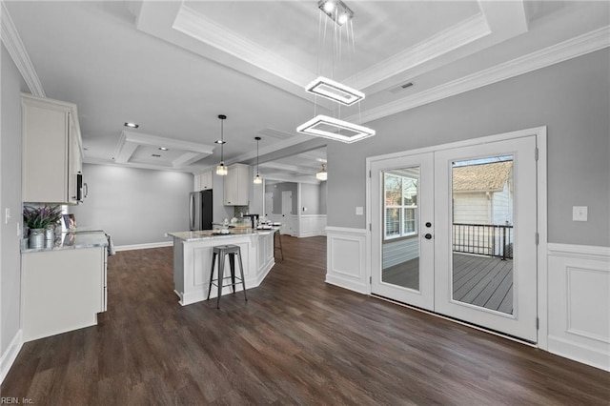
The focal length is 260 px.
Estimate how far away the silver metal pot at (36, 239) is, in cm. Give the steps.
Edge pixels: (37, 228), (37, 249)
True size ≈ 20.5 cm
Size in pixels = 249 − 228 = 21 px
Distance from the camera = focal length × true size ÷ size in pixels = 260 × 20.5 ÷ 21 = 253.8 cm
